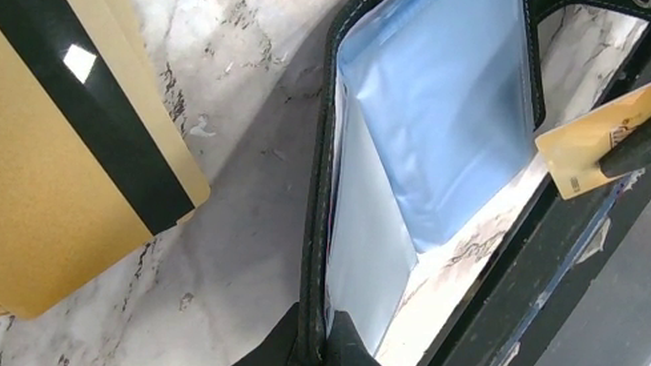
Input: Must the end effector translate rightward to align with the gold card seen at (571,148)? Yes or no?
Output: Yes
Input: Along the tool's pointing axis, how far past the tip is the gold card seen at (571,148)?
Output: 0.069 meters
